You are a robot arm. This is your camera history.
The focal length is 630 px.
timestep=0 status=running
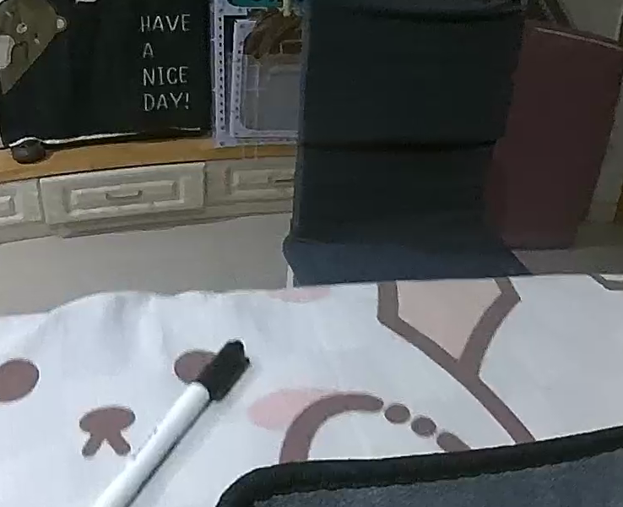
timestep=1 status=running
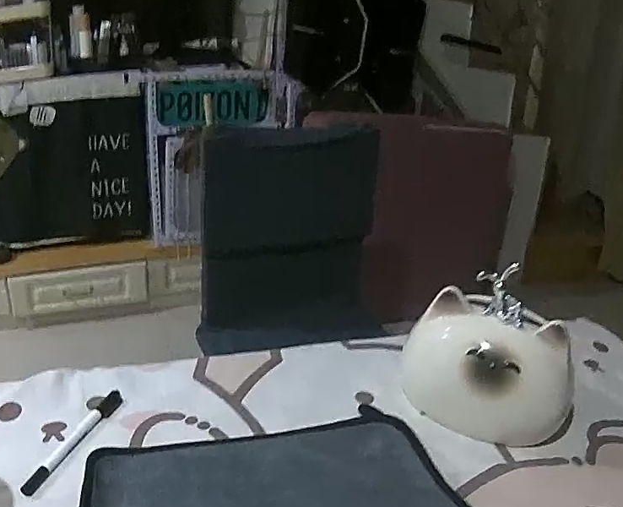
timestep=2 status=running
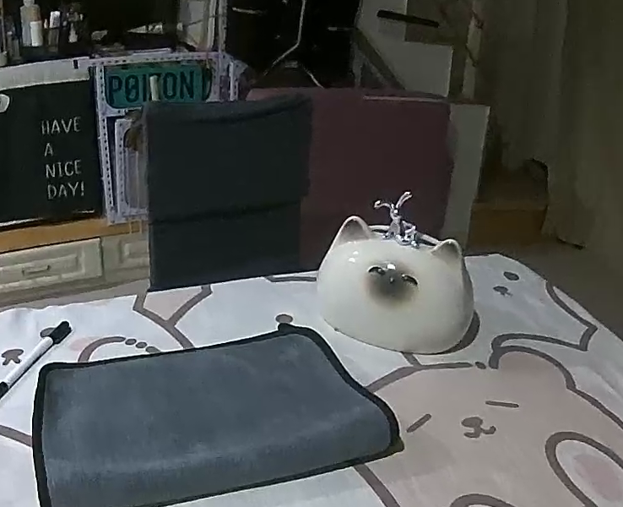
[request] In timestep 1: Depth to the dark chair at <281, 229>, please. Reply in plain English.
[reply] Seen from the camera, the dark chair at <281, 229> lies at a depth of 1.29 m.
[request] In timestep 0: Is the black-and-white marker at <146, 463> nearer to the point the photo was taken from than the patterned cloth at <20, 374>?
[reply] yes
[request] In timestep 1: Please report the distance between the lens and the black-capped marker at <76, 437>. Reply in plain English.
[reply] From the lens, the black-capped marker at <76, 437> is about 0.51 m away.
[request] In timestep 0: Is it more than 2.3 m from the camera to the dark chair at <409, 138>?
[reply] no
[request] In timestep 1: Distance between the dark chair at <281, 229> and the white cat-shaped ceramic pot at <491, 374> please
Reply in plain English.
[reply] A straight line from the dark chair at <281, 229> to the white cat-shaped ceramic pot at <491, 374> would be 0.79 m long.
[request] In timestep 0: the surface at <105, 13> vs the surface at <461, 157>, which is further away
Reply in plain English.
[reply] Of the surface at <105, 13> and the surface at <461, 157>, the more remote from the camera is the surface at <105, 13>.
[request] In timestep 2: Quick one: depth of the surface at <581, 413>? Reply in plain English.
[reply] The camera is separated from the surface at <581, 413> by 0.60 m.
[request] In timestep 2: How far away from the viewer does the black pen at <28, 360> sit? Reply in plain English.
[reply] Relative to the camera, the black pen at <28, 360> sits at a depth of 0.58 m.
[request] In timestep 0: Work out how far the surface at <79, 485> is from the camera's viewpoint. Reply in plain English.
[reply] The distance from the camera to the surface at <79, 485> is 0.22 m.
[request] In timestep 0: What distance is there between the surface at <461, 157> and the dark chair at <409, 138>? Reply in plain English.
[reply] The vector from the surface at <461, 157> to the dark chair at <409, 138> has a length of 0.12 m.
